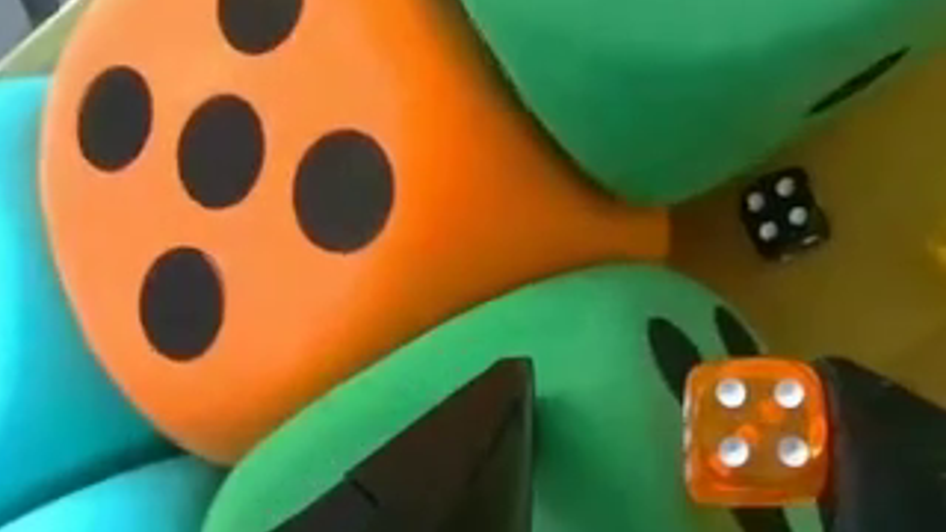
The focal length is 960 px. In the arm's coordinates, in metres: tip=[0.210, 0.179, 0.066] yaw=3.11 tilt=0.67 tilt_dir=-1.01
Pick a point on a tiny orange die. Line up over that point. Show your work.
Tiny orange die: at (758, 430)
Where the gripper would land: (676, 393)
Gap right in the image ≈ 0.011 m
Gap up in the image ≈ -0.004 m
Image right, in the arm's axes = (cos(yaw), sin(yaw)) = (cos(3.11), sin(3.11)) = (-1.000, 0.032)
Image up, in the arm's axes = (-sin(yaw), cos(yaw)) = (-0.032, -1.000)
Move = gap right · image right + gap up · image up = 0.011 · (-1.000, 0.032) + (-0.004) · (-0.032, -1.000) = (-0.011, 0.004) m
Target = tip + move = (0.210, 0.179) + (-0.011, 0.004) = (0.199, 0.183) m
Length of the move = √((-0.011)² + 0.004²) = 0.012 m
Lined up already (within 0.02 m)? 0.012 < 0.02, so yes
